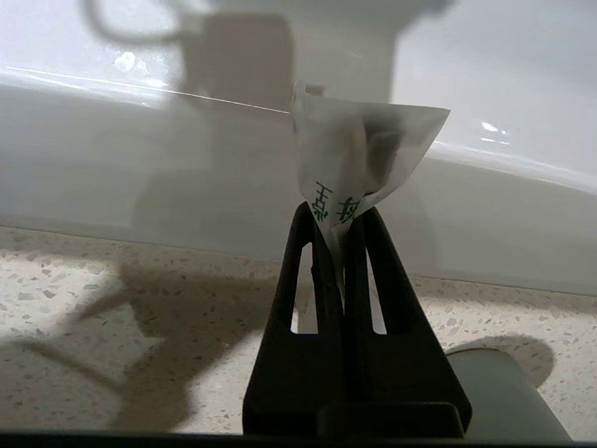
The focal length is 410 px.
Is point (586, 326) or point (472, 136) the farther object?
point (472, 136)

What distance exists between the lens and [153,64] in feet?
0.728

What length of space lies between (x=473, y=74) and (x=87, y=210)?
0.754 feet

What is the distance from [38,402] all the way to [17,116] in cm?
13.0

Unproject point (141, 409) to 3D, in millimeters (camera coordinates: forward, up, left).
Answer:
(190, -88, 74)

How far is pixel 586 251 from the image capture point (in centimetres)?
23.4

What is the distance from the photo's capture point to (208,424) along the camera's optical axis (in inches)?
7.99

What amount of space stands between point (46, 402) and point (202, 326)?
8.6cm

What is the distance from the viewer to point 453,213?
0.225m

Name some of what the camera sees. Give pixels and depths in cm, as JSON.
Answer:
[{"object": "cup", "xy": [500, 392], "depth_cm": 16.9}, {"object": "speckled counter", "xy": [27, 299], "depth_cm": 14.1}]

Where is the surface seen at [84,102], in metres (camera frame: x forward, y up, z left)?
(0.211, 0.063, 0.111)

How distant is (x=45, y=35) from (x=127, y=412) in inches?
7.54

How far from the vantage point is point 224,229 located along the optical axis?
0.541 feet

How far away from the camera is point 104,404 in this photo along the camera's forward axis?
0.602 ft

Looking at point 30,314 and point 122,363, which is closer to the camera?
point 30,314

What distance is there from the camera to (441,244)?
19.8 centimetres

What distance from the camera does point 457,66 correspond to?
247mm

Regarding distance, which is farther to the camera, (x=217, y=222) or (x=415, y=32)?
(x=415, y=32)
